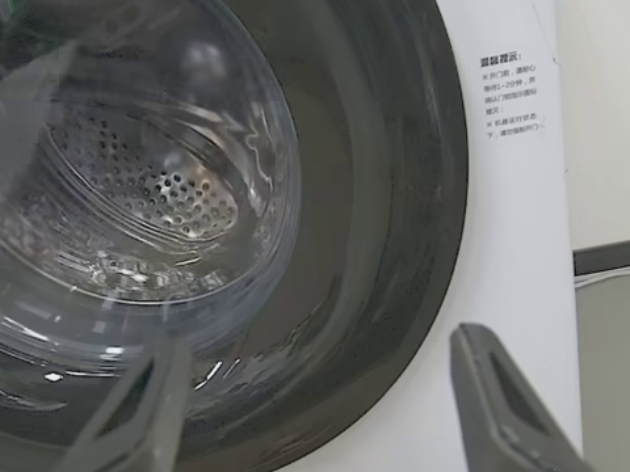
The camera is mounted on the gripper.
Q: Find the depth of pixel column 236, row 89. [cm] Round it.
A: roughly 40 centimetres
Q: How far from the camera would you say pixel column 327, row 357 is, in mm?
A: roughly 419 millimetres
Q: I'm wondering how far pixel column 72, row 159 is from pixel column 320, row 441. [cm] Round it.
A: roughly 27 centimetres
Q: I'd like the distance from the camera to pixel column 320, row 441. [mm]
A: roughly 458 millimetres
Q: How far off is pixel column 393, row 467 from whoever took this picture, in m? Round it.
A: roughly 0.50 metres
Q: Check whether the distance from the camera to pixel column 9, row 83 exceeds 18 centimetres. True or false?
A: true
